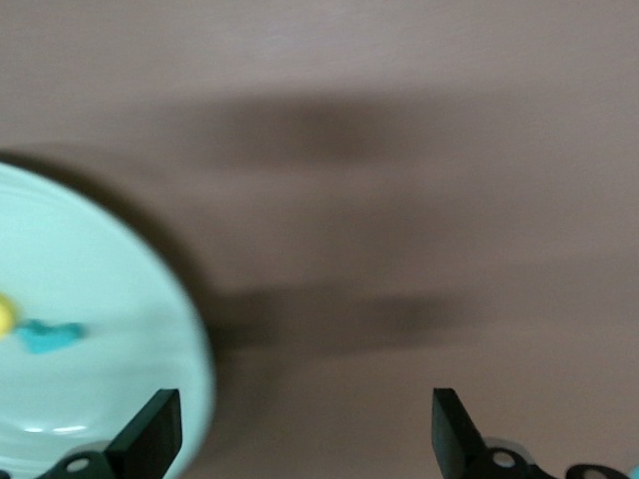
For the point at column 172, row 229 versus the point at column 137, row 19, closer to the camera is the point at column 137, row 19.
For the green plate at column 80, row 299 versus the point at column 493, row 441, closer to the camera is the green plate at column 80, row 299.
From the viewpoint of this photo, the point at column 141, row 121 is 18 cm away.
The scene depth at the point at column 77, row 221 is 18 cm.
